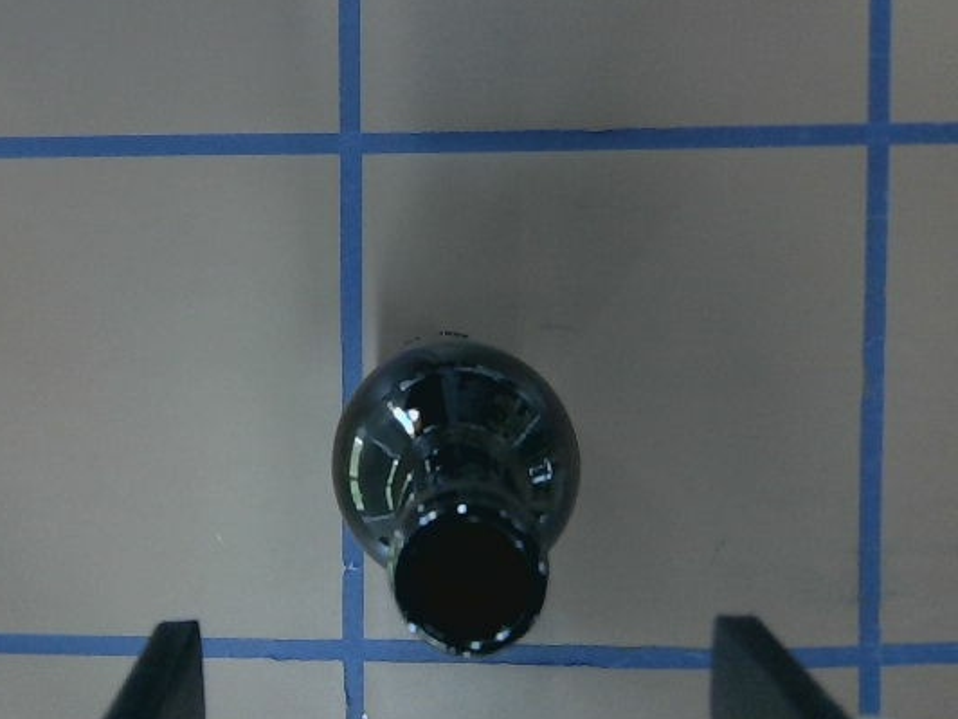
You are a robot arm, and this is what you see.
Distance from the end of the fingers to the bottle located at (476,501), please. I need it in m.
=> 0.033 m.
